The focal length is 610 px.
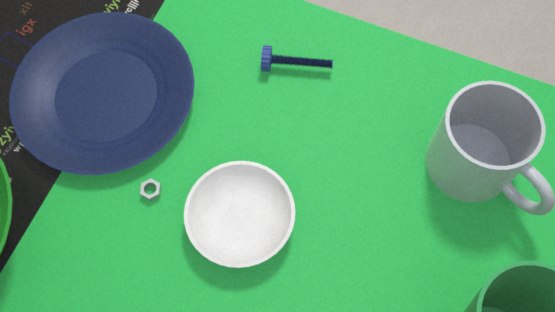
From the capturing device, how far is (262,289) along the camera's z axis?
49.7 centimetres

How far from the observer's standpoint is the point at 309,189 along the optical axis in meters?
0.529

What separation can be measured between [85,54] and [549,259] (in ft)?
1.475

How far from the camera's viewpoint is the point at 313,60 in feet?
1.838

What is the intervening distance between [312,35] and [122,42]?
18.0 cm

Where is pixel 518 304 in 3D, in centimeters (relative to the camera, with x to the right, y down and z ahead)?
(18.0, 11.1, 45.9)

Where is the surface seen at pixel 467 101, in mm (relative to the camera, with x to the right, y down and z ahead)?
(156, -44, 503)

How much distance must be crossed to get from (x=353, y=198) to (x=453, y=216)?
0.278 ft

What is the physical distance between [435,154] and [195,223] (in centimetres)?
20.5

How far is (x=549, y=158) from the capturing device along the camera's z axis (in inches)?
21.09

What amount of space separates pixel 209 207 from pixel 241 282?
0.069m

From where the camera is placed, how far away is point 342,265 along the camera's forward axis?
0.503 meters

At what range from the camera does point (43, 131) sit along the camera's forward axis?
54.4 centimetres

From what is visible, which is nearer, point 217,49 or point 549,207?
point 549,207

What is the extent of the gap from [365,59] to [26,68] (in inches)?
12.39

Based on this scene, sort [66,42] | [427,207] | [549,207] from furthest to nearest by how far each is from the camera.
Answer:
[66,42] → [427,207] → [549,207]

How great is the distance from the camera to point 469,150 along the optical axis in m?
0.536

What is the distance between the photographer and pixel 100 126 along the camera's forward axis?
552 mm

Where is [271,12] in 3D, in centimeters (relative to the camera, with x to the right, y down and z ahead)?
(-0.6, -14.0, 60.1)

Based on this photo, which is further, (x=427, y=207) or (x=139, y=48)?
(x=139, y=48)

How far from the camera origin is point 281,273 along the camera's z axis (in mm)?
502

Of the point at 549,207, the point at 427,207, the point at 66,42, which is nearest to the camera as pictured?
the point at 549,207
